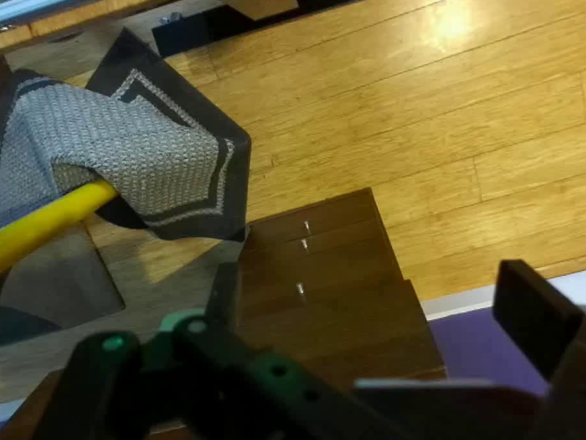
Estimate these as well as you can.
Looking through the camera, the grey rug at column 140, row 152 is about 1.18 m away.
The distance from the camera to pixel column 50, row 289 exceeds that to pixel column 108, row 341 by 1.41 m.
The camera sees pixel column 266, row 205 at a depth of 1.35 m.
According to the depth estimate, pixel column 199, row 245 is 1.42 m from the camera.
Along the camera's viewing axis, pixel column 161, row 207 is 1.30 m out.
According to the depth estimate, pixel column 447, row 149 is 1.25 m from the camera.
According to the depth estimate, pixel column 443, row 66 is 1.18 m from the camera.
